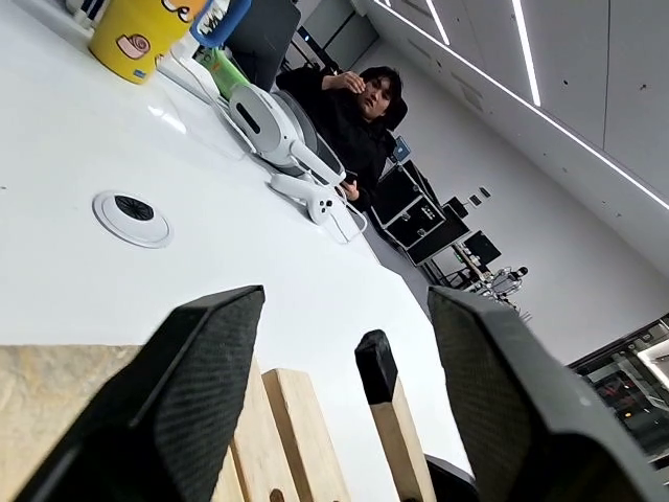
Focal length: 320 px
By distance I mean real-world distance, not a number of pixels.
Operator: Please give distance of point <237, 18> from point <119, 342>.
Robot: 0.458 meters
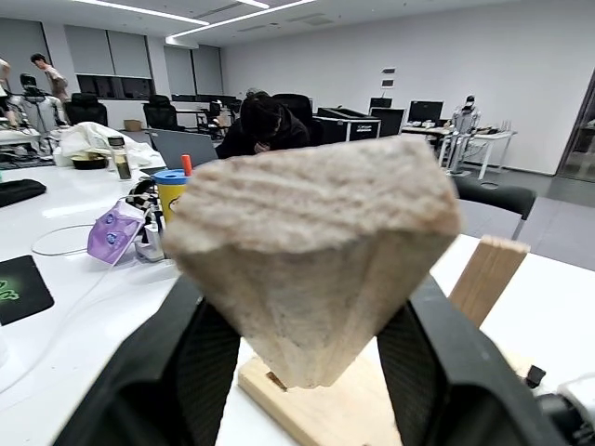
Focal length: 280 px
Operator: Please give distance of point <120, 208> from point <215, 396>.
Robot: 0.661 meters
